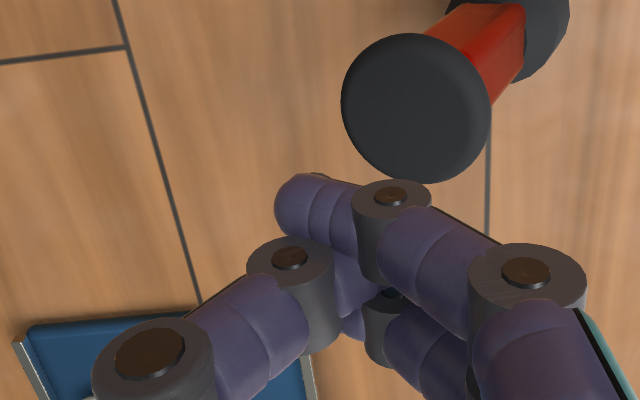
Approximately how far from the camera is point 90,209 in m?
0.267

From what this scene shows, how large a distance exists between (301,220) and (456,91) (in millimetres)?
57

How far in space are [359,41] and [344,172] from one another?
57 millimetres

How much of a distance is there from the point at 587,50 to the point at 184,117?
0.163m

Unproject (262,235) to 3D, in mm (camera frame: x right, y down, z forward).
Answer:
(-27, 16, 273)

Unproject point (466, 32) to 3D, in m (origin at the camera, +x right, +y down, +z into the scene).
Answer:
(0.037, -0.042, 0.148)

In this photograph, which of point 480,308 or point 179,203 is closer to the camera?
point 480,308

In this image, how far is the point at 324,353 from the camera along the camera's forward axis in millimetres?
309

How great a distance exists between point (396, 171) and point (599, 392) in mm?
98

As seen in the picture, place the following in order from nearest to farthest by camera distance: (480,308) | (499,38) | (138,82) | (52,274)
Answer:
(480,308), (499,38), (138,82), (52,274)

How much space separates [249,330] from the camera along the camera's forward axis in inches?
2.78

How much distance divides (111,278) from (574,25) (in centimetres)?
23.2

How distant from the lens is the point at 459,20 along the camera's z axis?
0.159 metres

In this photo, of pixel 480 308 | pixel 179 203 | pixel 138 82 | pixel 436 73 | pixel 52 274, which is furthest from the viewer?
pixel 52 274

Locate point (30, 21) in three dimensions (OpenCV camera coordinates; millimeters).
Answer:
(-111, -68, 225)

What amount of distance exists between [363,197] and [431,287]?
0.017 metres

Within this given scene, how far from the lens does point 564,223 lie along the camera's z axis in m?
0.268

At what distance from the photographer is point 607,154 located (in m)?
0.251

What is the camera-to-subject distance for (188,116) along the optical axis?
24.4cm

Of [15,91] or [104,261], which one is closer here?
[15,91]

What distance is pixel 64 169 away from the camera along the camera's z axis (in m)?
0.257

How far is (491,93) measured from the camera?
151 mm

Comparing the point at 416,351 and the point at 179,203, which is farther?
the point at 179,203
